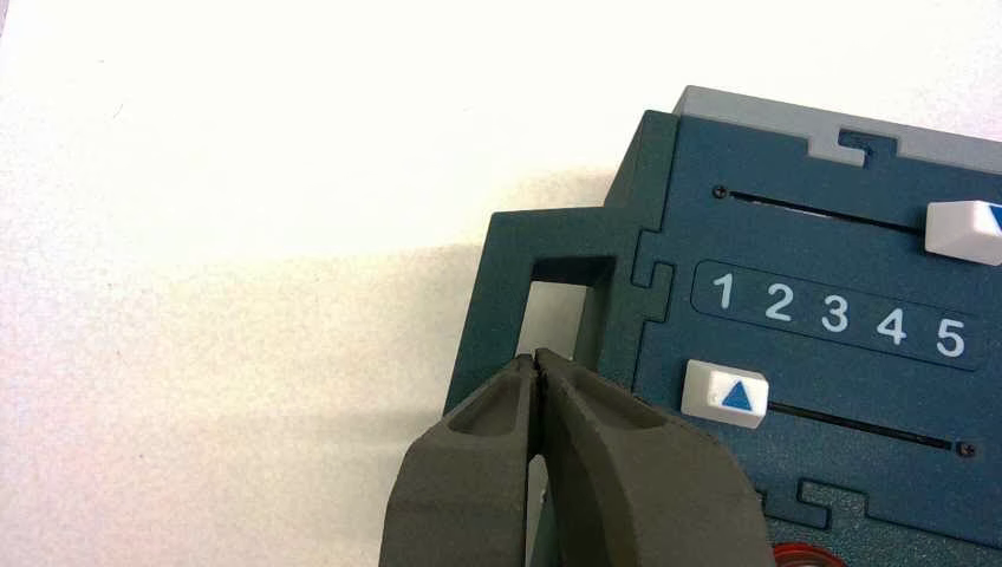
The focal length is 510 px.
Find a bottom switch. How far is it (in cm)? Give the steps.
Pixel: (724, 395)
Edges: (720, 421), (731, 367)
Apparent size = sqrt((731 - 720)**2 + (421 - 367)**2) = 55 px
Actual size ~ 1.4 cm
Depth = focal length * actual size / apparent size = 510 * 1.4 / 55 = 13.0 cm
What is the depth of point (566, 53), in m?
0.242
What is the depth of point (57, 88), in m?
0.246
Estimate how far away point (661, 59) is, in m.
0.241
